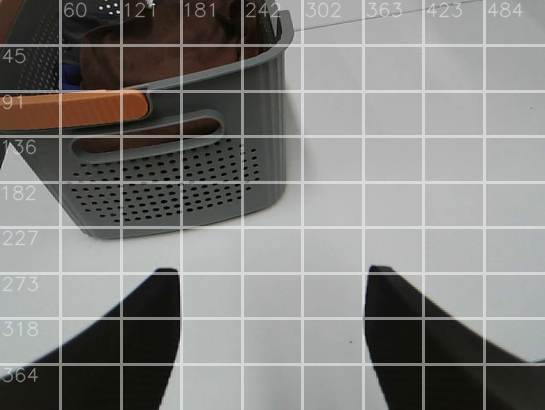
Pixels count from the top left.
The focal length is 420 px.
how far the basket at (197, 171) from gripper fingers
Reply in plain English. The basket at (197, 171) is located 0.276 m from the end effector's fingertips.
